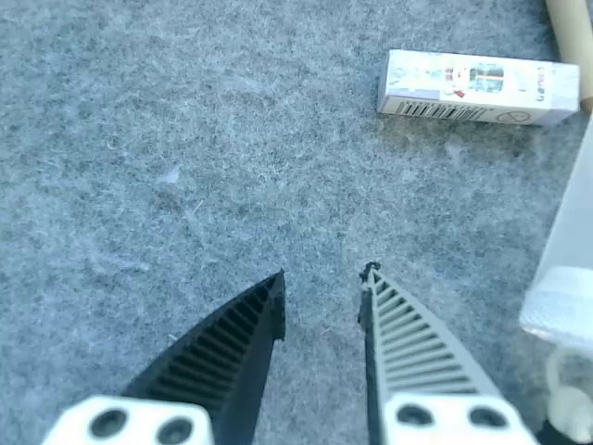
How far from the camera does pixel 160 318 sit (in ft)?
0.517

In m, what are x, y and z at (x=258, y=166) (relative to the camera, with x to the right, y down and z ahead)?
(-0.015, -0.023, 0.168)

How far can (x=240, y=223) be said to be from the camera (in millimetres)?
164

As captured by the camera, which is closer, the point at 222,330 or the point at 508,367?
the point at 222,330

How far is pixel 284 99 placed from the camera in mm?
173

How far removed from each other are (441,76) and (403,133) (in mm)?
25

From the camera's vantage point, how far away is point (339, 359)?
156mm

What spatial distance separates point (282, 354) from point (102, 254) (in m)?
0.079

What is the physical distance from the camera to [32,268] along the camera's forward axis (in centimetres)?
16.0

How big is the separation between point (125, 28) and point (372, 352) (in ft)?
0.541

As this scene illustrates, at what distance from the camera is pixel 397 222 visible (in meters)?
0.164

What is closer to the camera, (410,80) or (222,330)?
(222,330)

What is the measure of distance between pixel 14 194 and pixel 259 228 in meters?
0.097

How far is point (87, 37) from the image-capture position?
17.7 centimetres

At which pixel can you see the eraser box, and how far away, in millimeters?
[476,85], 153 millimeters

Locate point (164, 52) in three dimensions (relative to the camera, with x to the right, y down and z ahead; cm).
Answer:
(-5.6, -7.2, 17.6)

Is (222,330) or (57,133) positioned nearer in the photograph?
(222,330)

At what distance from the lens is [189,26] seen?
178 mm
